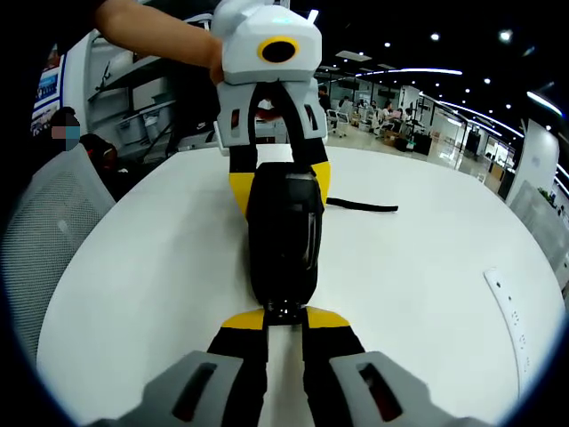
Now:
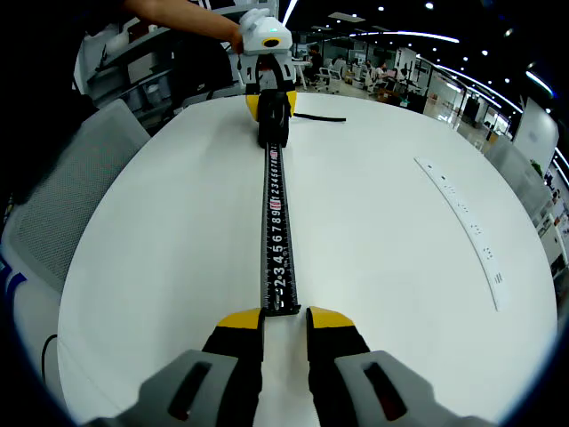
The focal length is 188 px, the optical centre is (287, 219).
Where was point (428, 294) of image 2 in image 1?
out of view
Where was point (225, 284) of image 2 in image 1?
out of view
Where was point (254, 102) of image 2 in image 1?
[244, 189]
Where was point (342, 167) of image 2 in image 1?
[408, 345]
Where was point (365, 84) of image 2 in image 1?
[372, 126]
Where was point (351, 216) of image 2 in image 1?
out of view
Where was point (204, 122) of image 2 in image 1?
[179, 193]
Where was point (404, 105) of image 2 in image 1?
[410, 147]
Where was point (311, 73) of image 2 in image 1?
hidden
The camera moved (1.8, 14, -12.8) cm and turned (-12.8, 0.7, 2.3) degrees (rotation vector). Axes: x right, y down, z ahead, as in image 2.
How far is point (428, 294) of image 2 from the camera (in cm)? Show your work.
Same point in image 1: out of view, so can't triangulate
Depth ≈ 12.9 cm
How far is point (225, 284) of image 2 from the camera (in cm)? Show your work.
Same point in image 1: out of view, so can't triangulate
Depth ≈ 14.2 cm
